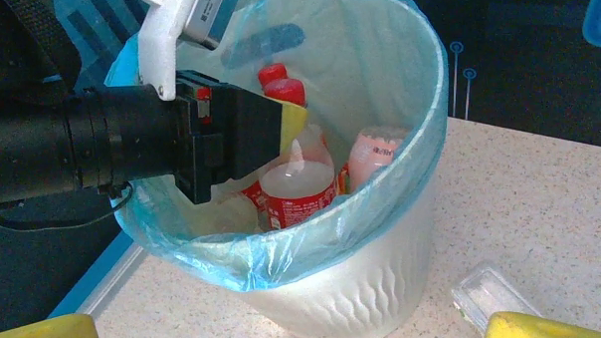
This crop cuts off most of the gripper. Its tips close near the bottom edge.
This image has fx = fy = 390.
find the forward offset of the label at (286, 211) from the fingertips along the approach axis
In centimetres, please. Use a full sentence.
The gripper's remaining advance to be level with the label at (286, 211) is 20.3 cm.
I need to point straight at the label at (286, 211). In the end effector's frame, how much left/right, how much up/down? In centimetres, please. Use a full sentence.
To line the gripper up with the label at (286, 211) in its own frame, it should move 0.1 cm to the left and 8.2 cm down.
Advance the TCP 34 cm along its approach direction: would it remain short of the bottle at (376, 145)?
No
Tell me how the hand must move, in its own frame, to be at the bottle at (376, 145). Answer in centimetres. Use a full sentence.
Using the gripper's own axes, the move from the fingertips to the bottle at (376, 145) is 7.6 cm to the right, 4.2 cm down and 24.6 cm forward.
